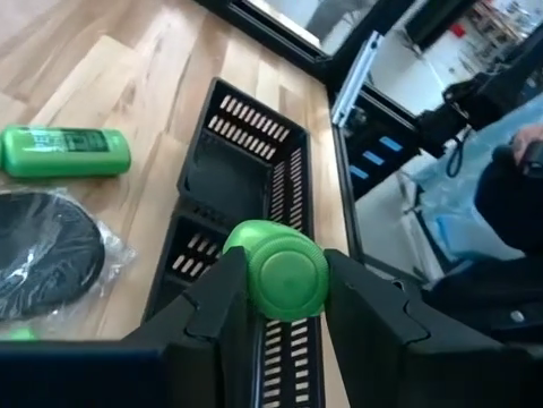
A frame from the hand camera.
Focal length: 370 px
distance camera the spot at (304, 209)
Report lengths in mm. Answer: 306 mm
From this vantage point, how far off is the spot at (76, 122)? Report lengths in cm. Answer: 28.5 cm
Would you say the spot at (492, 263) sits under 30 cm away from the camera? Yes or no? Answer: no
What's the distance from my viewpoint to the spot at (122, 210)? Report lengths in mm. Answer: 264 mm
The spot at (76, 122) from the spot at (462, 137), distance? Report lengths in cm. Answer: 67.2 cm
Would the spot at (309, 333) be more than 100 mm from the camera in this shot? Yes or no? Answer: yes
